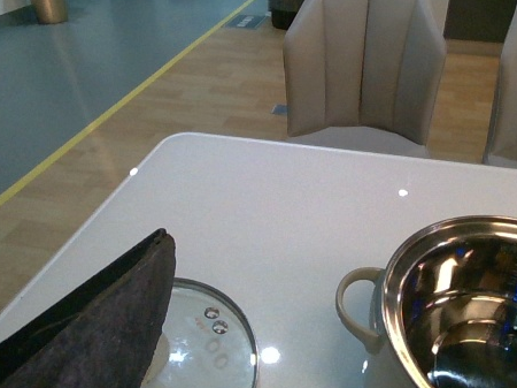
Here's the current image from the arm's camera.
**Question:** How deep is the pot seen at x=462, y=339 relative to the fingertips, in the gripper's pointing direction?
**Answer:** 219 millimeters

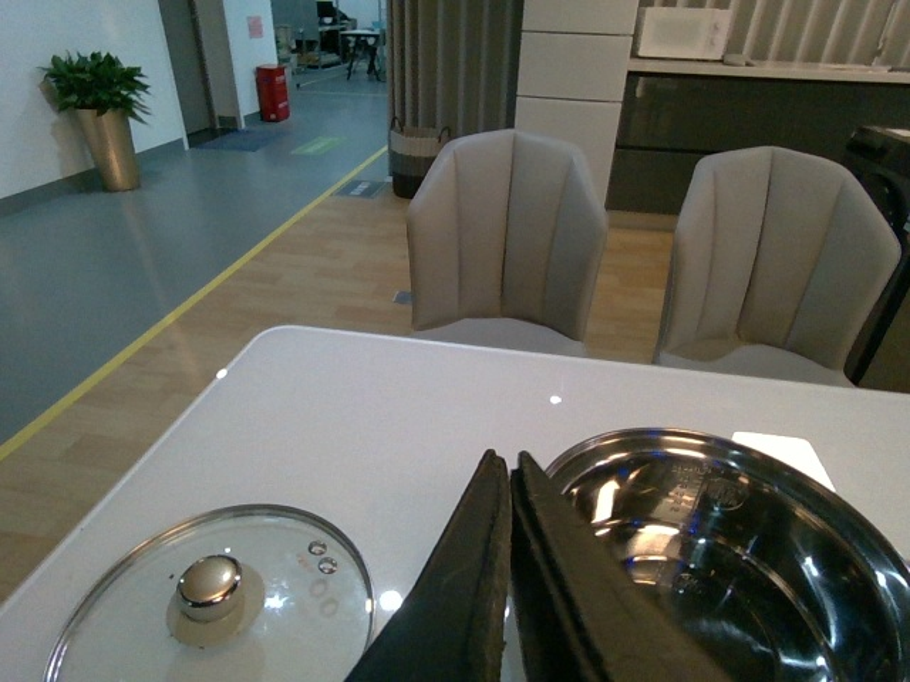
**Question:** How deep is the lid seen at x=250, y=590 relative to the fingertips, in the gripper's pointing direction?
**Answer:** 203 millimeters

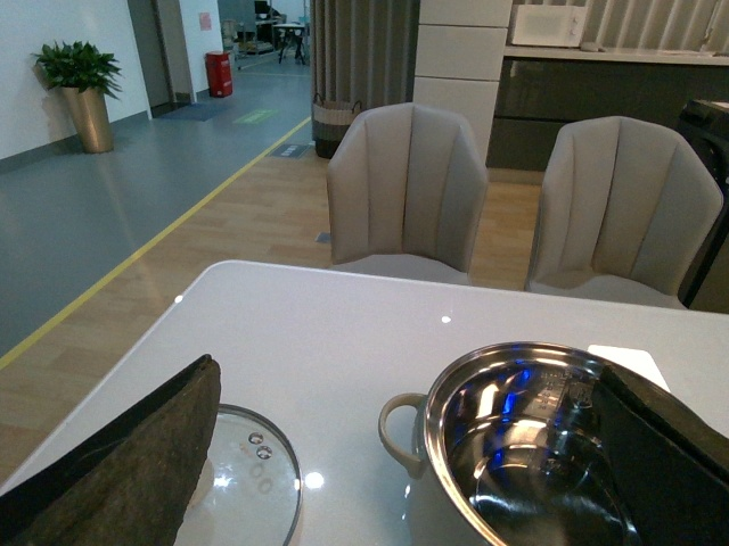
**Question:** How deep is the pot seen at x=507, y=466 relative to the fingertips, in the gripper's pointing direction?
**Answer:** 215 millimeters

